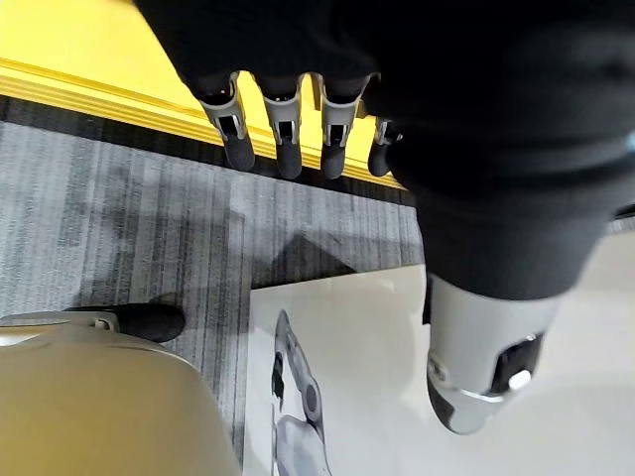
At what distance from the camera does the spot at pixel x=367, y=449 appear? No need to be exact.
9 inches
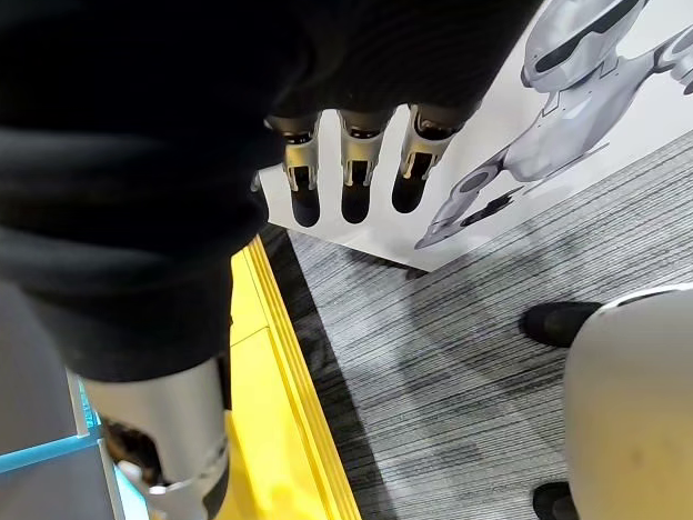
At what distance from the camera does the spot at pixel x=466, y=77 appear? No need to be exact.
3 inches
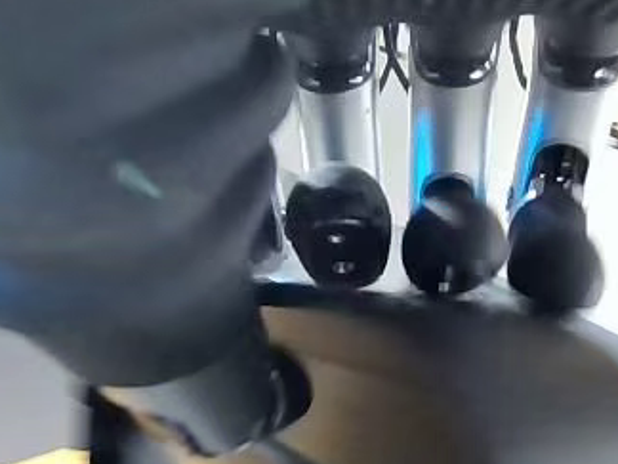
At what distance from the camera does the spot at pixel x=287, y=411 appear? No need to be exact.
3 inches
